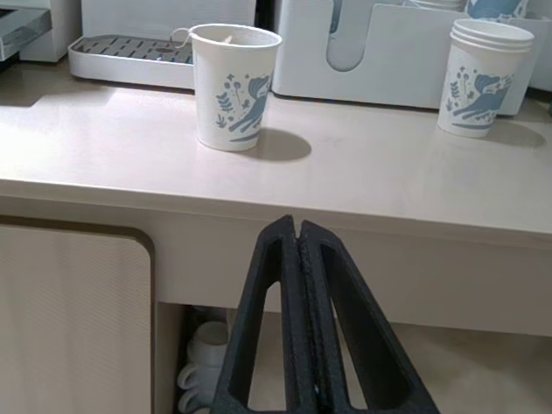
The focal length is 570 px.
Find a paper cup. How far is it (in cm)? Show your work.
Position in the image: (482, 64)
Edge pixels: (446, 74), (510, 84)
Span in pixels = sqrt((510 - 446)^2 + (84 - 74)^2) = 65 px
True span ≈ 6.0 cm
Depth = focal length * true span / span in pixels = 570 * 6.0 / 65 = 52.6 cm
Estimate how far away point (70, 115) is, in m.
0.52
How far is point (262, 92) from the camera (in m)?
0.46
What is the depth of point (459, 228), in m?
0.42
